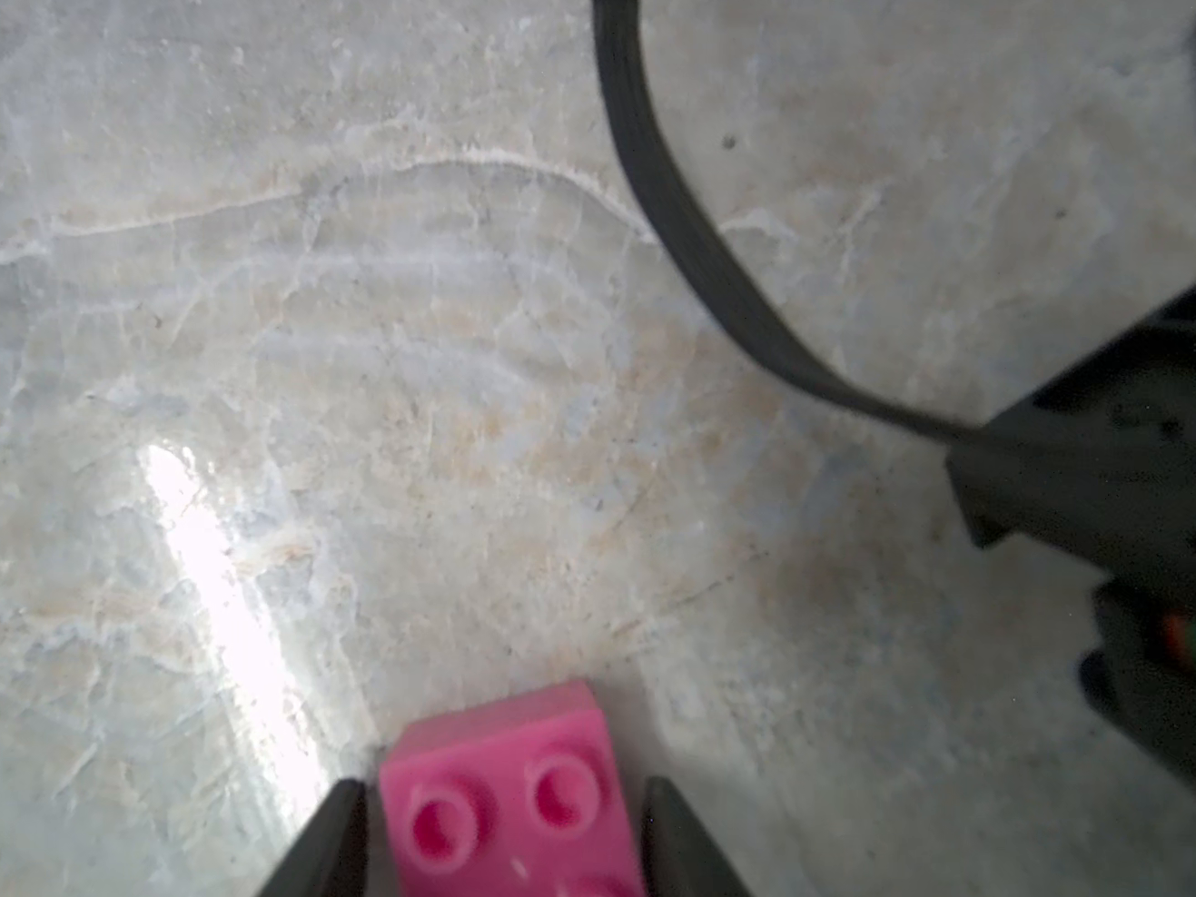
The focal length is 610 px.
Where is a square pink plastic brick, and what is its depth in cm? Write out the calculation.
Location: (513, 851)
Opposite edges: (400, 877), (630, 824)
Size in the image = √((630 − 400)² + (877 − 824)²) = 236 px
Actual size ≈ 3.1 cm
Distance from the camera = focal length × actual size / size in the image = 610 × 3.1 / 236 = 8.0 cm
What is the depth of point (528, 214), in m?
0.112
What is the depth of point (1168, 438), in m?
0.068
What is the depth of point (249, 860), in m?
0.099
